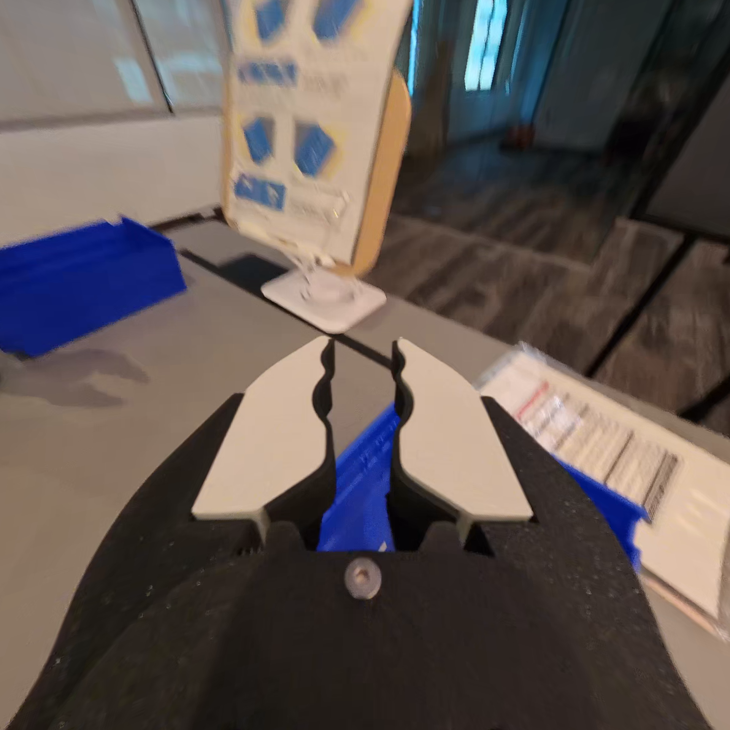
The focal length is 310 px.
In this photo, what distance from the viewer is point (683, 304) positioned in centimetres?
193.9

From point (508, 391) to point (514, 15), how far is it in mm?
6826

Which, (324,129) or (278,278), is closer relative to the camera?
(324,129)

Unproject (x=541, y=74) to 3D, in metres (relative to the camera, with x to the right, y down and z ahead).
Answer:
(2.784, -4.572, 4.818)

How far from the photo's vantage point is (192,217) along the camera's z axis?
2849 mm

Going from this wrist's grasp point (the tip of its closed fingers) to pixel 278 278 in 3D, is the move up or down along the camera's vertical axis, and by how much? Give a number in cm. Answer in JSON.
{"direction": "up", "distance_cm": 18.3}

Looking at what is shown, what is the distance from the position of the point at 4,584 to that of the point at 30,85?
10.137 ft

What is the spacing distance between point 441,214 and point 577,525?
3.506 metres

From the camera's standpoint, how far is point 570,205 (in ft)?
11.049

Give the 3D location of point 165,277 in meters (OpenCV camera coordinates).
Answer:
(-0.389, -0.170, 0.598)

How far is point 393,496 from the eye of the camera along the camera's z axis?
76 mm

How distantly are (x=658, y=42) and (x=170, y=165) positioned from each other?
6.117m

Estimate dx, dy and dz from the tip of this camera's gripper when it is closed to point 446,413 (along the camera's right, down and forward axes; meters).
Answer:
(0.024, 0.024, -0.056)

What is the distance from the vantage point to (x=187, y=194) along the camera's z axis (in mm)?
2783

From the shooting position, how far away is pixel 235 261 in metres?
0.735

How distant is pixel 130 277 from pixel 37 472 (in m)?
0.340

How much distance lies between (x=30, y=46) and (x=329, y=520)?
10.735ft

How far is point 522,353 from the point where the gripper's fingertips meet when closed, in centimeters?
45.7

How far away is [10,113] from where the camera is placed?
6.233 ft

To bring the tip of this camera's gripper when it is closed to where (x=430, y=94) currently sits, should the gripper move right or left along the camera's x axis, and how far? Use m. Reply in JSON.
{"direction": "right", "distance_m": 0.925}

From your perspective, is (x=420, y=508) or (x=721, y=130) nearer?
(x=420, y=508)

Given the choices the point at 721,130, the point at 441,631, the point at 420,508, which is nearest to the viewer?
the point at 441,631

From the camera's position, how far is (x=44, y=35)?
6.149ft

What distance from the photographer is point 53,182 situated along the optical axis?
2.114 m

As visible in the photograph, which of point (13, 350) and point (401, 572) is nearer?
point (401, 572)

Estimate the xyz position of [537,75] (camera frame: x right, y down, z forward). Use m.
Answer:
(2.732, -4.591, 4.863)

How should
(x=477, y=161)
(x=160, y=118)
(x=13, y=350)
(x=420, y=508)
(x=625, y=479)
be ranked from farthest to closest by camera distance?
(x=477, y=161), (x=160, y=118), (x=13, y=350), (x=625, y=479), (x=420, y=508)
